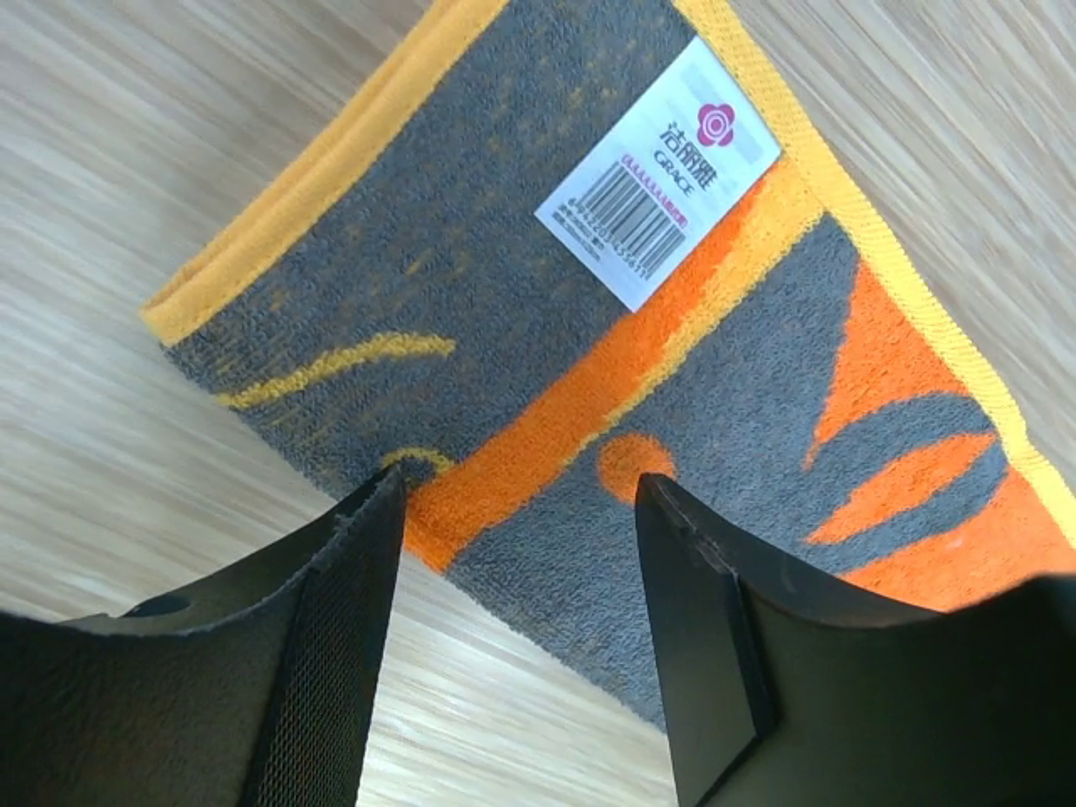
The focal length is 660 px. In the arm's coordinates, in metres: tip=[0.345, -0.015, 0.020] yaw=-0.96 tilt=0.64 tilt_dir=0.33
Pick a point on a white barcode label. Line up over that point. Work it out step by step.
White barcode label: at (659, 172)
Spot straight below the gripper: (520, 479)
Offset right in the image ≈ 0.030 m
Offset up in the image ≈ 0.068 m
Image right, in the arm's axes = (cos(yaw), sin(yaw)) = (cos(-0.96), sin(-0.96)) = (0.574, -0.819)
Image up, in the arm's axes = (-sin(yaw), cos(yaw)) = (0.819, 0.574)
Move = offset right · image right + offset up · image up = 0.030 · (0.574, -0.819) + 0.068 · (0.819, 0.574) = (0.073, 0.014) m
New position = tip + move = (0.345, -0.015) + (0.073, 0.014) = (0.418, -0.001) m
Length of the move = √(0.073² + 0.014²) = 0.074 m
Lined up before the move (within 0.02 m)? 0.074 ≥ 0.02, so no
